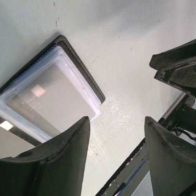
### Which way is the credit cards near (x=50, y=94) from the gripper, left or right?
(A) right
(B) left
(B) left

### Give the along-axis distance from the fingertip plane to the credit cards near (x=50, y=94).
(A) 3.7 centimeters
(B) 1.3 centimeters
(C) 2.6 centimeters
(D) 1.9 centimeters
(A) 3.7 centimeters

